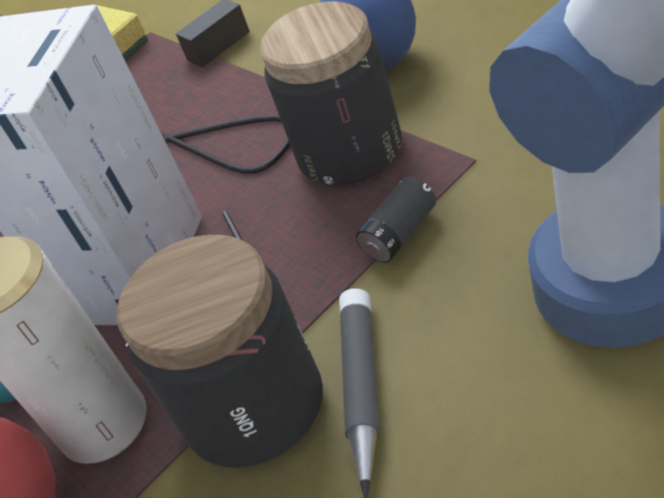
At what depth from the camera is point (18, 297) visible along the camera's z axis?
1.387ft

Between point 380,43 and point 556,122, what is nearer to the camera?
point 556,122

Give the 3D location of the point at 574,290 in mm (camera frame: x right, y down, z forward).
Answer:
(122, 21, 468)

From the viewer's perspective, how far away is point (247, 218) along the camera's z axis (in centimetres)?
62.0

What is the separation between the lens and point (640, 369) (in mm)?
468

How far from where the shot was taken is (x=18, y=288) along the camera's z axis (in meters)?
0.424

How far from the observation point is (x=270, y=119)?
685mm

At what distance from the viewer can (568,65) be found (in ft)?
1.189

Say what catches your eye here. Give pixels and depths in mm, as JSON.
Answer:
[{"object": "box", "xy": [84, 157], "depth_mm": 500}, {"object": "can", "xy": [61, 361], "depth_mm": 454}, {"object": "battery", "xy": [396, 219], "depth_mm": 550}, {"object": "jar", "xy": [221, 349], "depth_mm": 420}]

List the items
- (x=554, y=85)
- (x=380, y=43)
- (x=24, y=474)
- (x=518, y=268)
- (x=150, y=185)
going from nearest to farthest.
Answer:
(x=554, y=85)
(x=24, y=474)
(x=518, y=268)
(x=150, y=185)
(x=380, y=43)

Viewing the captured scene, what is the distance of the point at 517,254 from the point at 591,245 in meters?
0.092

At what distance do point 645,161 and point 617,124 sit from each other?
2.16 inches

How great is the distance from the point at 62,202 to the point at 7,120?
5.8 cm

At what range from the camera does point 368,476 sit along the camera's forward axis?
0.453 metres

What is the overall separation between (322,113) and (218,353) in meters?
0.202

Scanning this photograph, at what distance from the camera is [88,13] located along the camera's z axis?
20.08 inches

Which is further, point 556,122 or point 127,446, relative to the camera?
point 127,446

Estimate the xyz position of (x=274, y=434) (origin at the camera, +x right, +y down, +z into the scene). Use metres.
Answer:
(-0.029, 0.093, 0.467)
